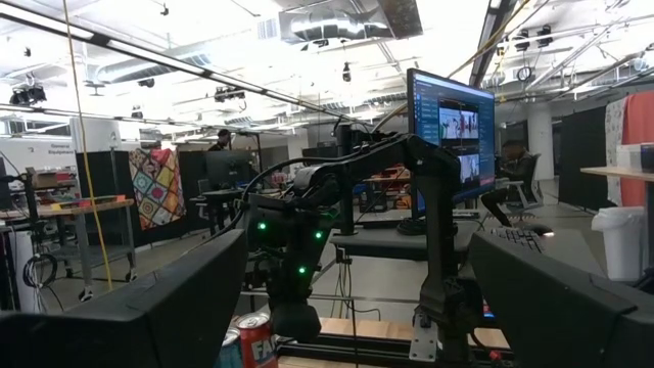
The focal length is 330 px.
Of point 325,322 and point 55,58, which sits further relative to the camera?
point 55,58

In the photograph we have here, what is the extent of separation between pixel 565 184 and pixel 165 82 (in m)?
6.60

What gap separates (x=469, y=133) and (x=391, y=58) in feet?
13.04

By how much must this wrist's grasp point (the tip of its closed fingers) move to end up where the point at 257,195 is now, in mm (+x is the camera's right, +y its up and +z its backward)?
(-106, 8, -326)

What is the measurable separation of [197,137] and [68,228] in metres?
2.27

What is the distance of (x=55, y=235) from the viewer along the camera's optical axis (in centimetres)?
394.1

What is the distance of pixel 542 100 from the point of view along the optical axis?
5121 mm

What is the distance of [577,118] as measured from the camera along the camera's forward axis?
4.99 meters

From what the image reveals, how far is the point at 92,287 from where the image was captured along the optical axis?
3.55 m

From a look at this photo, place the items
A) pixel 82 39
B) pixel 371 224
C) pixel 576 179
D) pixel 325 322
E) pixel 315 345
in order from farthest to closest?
pixel 576 179 > pixel 82 39 > pixel 371 224 > pixel 325 322 > pixel 315 345

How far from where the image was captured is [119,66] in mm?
4320

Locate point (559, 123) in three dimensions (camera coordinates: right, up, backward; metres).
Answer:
(3.718, 1.035, -5.307)

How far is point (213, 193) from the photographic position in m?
4.11

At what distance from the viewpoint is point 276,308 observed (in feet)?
1.49

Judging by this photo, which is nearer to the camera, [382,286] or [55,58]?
[382,286]

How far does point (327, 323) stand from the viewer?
843 mm

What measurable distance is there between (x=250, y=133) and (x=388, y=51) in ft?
7.88

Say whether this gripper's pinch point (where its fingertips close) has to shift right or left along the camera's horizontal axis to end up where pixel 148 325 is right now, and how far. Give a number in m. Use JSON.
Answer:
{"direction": "left", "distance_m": 0.042}

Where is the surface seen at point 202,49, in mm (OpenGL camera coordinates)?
(-1470, 1590, -3802)

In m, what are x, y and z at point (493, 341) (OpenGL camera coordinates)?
(0.340, -0.323, -0.684)

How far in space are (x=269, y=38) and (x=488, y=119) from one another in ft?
10.27

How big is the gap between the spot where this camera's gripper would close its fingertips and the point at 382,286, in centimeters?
313.3

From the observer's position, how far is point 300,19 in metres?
3.63

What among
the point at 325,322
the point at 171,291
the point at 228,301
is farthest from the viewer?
the point at 325,322

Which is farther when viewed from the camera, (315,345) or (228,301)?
(315,345)

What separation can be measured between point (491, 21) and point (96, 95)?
5233 mm

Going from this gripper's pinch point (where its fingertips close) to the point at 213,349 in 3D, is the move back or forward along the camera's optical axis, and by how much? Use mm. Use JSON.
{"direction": "back", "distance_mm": 27}
